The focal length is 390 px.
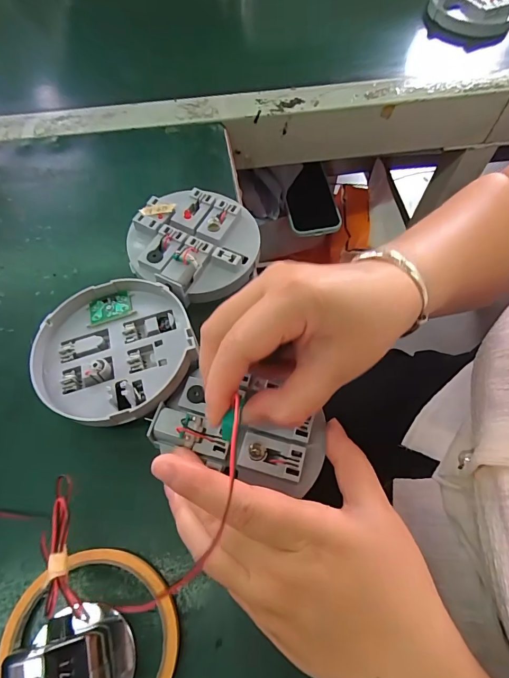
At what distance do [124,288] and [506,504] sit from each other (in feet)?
0.888

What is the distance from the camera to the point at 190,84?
1016 millimetres

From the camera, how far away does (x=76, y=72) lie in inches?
37.49

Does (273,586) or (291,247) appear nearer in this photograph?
(273,586)

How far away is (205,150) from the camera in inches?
15.43

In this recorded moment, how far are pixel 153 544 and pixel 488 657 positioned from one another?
24.6 centimetres

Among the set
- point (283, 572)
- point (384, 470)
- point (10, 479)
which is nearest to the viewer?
point (283, 572)

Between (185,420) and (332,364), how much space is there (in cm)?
9.2

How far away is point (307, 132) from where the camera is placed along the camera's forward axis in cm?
43.4

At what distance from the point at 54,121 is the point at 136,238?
193 mm

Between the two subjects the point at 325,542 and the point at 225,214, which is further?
the point at 225,214

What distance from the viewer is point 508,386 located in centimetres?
22.1

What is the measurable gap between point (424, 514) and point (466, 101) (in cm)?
42.3

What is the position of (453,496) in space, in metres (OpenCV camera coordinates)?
(0.148, 0.119, 0.287)

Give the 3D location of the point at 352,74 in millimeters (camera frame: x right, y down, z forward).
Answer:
(211, -571, 895)

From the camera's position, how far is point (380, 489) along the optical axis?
0.213 metres

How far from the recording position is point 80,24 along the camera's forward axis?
0.823 meters

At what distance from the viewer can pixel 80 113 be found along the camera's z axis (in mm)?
402

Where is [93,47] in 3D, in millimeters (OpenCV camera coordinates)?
(-352, -632, 885)

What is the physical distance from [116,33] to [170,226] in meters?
0.803

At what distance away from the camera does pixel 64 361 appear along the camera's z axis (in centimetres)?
26.0

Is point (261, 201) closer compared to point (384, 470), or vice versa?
point (384, 470)

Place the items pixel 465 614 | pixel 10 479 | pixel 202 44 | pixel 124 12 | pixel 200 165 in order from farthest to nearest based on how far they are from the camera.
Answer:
pixel 202 44 > pixel 124 12 > pixel 200 165 > pixel 465 614 > pixel 10 479
